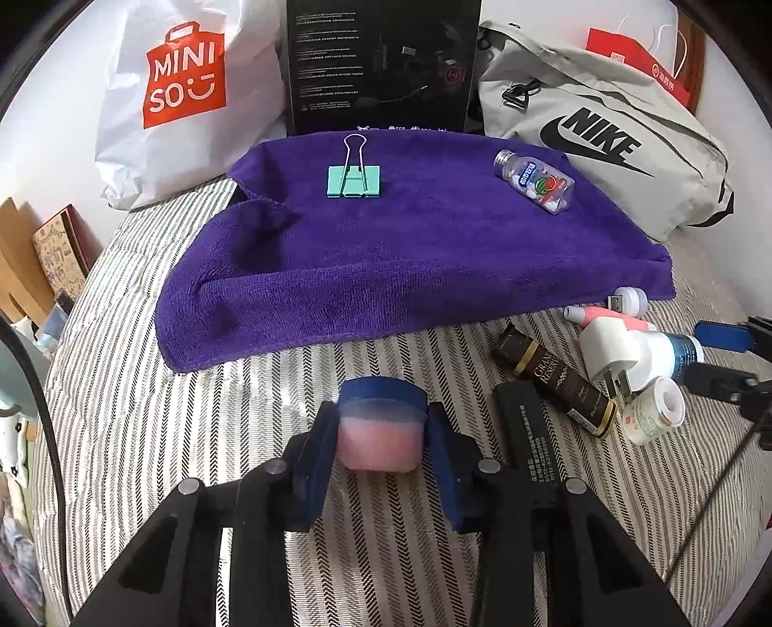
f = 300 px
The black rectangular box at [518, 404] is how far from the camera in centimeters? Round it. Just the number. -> 12
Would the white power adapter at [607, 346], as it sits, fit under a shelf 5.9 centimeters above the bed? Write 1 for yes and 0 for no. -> 1
